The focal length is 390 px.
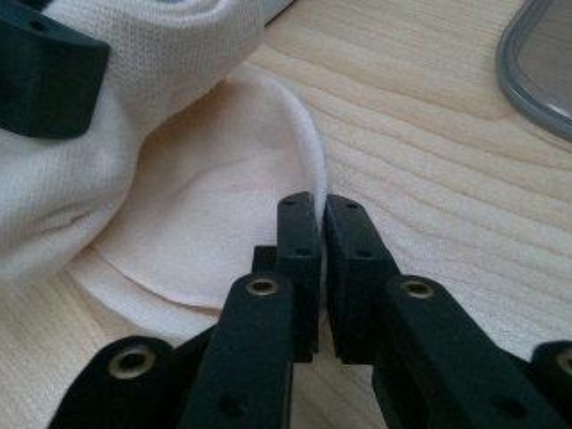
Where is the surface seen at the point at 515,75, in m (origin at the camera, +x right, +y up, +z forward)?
(0.083, 0.050, 0.139)

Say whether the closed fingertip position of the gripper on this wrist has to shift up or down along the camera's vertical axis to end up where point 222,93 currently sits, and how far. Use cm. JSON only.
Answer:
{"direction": "up", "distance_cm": 4.7}

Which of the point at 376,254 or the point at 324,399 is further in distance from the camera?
the point at 324,399

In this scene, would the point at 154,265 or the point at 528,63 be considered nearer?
the point at 154,265

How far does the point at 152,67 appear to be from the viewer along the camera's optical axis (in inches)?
3.25

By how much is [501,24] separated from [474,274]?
0.116 meters

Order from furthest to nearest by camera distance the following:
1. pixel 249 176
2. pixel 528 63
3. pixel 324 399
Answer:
pixel 528 63 → pixel 249 176 → pixel 324 399

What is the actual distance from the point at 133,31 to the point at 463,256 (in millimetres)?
101

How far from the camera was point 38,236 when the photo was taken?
0.087 meters

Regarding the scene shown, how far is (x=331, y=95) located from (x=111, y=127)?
86 mm

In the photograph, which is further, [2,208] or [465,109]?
[465,109]

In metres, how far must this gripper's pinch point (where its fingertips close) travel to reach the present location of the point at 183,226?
0.038

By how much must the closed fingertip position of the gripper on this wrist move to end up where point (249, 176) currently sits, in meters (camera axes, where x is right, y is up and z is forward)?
(-0.020, 0.018, 0.006)

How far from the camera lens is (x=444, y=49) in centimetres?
15.6

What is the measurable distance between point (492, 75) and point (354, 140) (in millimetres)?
61

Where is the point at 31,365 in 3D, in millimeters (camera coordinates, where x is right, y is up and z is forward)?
(-70, -42, 106)

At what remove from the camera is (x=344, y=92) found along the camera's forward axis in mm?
148

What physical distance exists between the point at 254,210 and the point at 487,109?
0.092 meters

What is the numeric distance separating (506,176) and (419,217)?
0.108ft

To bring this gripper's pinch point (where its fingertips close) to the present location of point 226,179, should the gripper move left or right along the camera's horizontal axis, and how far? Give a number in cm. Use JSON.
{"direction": "left", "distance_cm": 2.7}

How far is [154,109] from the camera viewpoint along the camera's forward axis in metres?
0.084

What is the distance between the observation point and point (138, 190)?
0.390 ft

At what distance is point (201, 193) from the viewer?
11.7cm

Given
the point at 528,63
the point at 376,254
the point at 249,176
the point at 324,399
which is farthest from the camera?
the point at 528,63

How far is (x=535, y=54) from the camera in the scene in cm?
14.6

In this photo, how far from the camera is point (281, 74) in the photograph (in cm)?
15.6

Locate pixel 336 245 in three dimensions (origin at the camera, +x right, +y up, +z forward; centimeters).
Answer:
(1.0, -0.6, 7.9)
